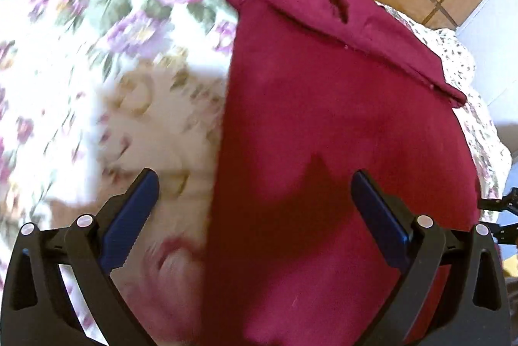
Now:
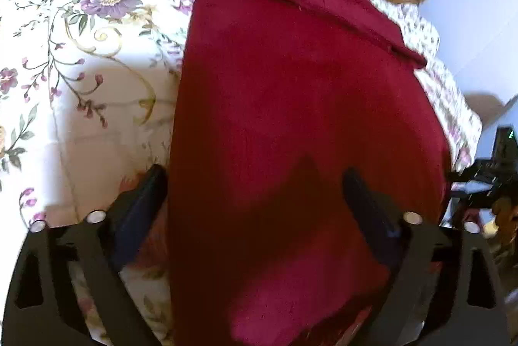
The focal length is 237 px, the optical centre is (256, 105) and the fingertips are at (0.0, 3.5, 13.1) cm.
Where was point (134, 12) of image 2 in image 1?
[167, 53]
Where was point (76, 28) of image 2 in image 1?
[100, 71]
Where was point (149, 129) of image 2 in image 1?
[183, 205]
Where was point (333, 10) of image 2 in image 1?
[379, 49]
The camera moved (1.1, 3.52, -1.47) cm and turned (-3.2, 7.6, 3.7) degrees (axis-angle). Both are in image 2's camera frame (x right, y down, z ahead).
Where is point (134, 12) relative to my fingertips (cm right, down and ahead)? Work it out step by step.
In image 1: (167, 53)
Lens distortion: too large to triangulate
Depth ≈ 16.8 cm
Right of the camera ≈ -10.2 cm
Down from the camera ≈ -7.8 cm
From the fingertips = (right, down, depth) − fingertips = (-10.2, -7.8, 16.8) − (0.0, 3.5, 13.1) = (-10.2, -11.3, 3.7) cm
Is that point where the fingertips would close? no
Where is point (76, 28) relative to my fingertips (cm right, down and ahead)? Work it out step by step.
In image 1: (100, 71)
Lens distortion: too large to triangulate
Depth ≈ 13.1 cm
Right of the camera ≈ -13.4 cm
Down from the camera ≈ -5.8 cm
From the fingertips = (right, down, depth) − fingertips = (-13.4, -5.8, 13.1) − (0.0, 3.5, 13.1) = (-13.4, -9.3, 0.0) cm
Is that point where the fingertips would close? no
